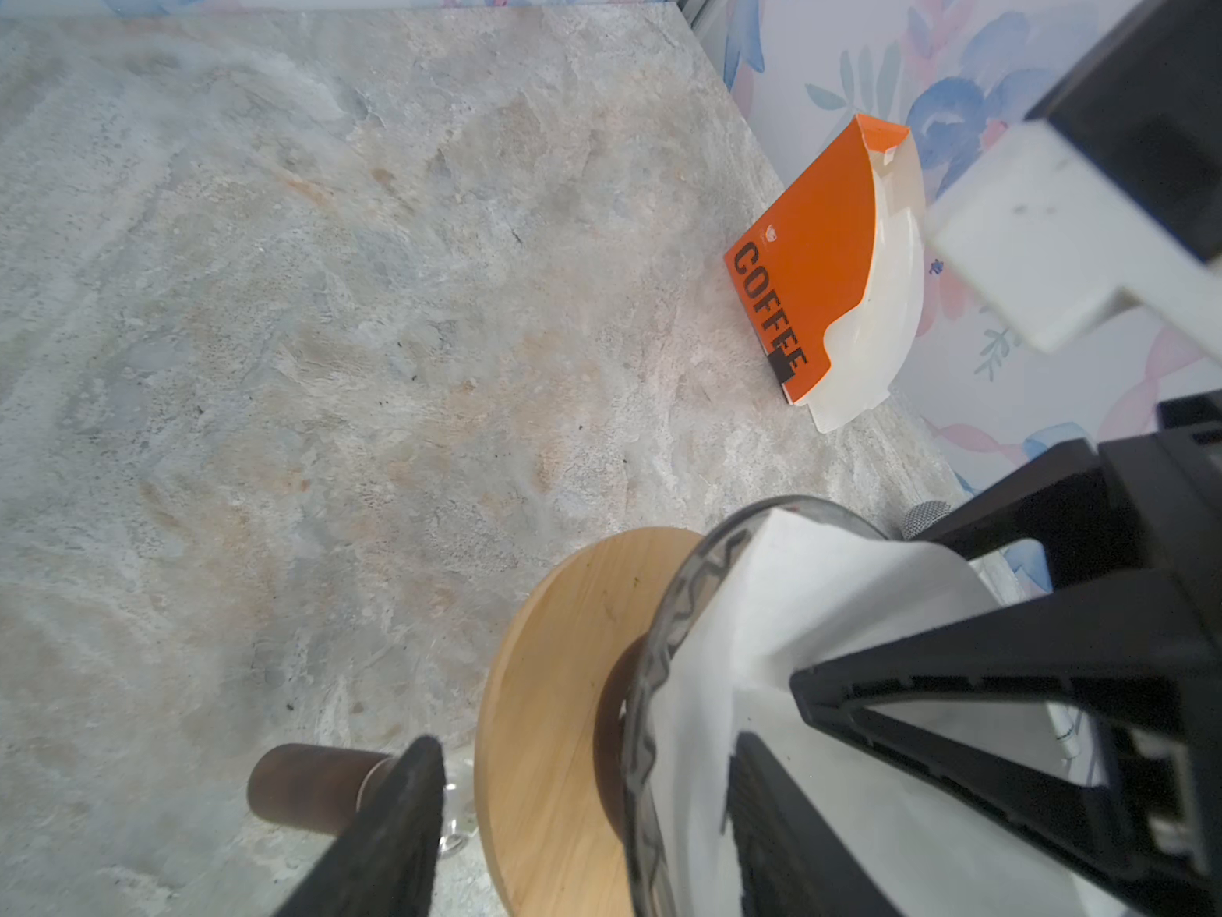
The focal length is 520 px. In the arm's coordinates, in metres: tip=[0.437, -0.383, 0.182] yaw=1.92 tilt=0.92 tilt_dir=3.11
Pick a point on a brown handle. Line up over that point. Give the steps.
Brown handle: pixel (305, 787)
Where the gripper would land: (502, 738)
Gap right in the image: about -0.042 m
Gap up in the image: about -0.015 m
Image right, in the arm's axes = (cos(yaw), sin(yaw)) = (cos(1.92), sin(1.92)) = (-0.342, 0.940)
Image up, in the arm's axes = (-sin(yaw), cos(yaw)) = (-0.940, -0.342)
Move = gap right * image right + gap up * image up = -0.042 * (-0.342, 0.940) + (-0.015) * (-0.940, -0.342) = (0.028, -0.034) m
New position = tip + move = (0.437, -0.383) + (0.028, -0.034) = (0.465, -0.417) m
Length of the move = sqrt(0.028^2 + (-0.034)^2) = 0.044 m
Lined up before moving (within 0.02 m)? 0.044 >= 0.02, so no
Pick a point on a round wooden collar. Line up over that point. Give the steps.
Round wooden collar: pixel (548, 711)
Where the gripper would land: (502, 738)
Gap right in the image: about 0.012 m
Gap up in the image: about 0.005 m
Image right, in the arm's axes = (cos(yaw), sin(yaw)) = (cos(1.92), sin(1.92)) = (-0.342, 0.940)
Image up, in the arm's axes = (-sin(yaw), cos(yaw)) = (-0.940, -0.342)
Move = gap right * image right + gap up * image up = 0.012 * (-0.342, 0.940) + 0.005 * (-0.940, -0.342) = (-0.009, 0.010) m
New position = tip + move = (0.437, -0.383) + (-0.009, 0.010) = (0.428, -0.373) m
Length of the move = sqrt((-0.009)^2 + 0.010^2) = 0.013 m
Lined up before moving (within 0.02 m)? 0.013 < 0.02, so yes
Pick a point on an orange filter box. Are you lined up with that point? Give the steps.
Orange filter box: pixel (815, 257)
Where the gripper would land: (502, 738)
Gap right in the image: about 0.223 m
Gap up in the image: about 0.261 m
Image right, in the arm's axes = (cos(yaw), sin(yaw)) = (cos(1.92), sin(1.92)) = (-0.342, 0.940)
Image up, in the arm's axes = (-sin(yaw), cos(yaw)) = (-0.940, -0.342)
Move = gap right * image right + gap up * image up = 0.223 * (-0.342, 0.940) + 0.261 * (-0.940, -0.342) = (-0.322, 0.120) m
New position = tip + move = (0.437, -0.383) + (-0.322, 0.120) = (0.115, -0.263) m
Length of the move = sqrt((-0.322)^2 + 0.120^2) = 0.344 m
Lined up (within 0.02 m)? 0.344 >= 0.02, so no
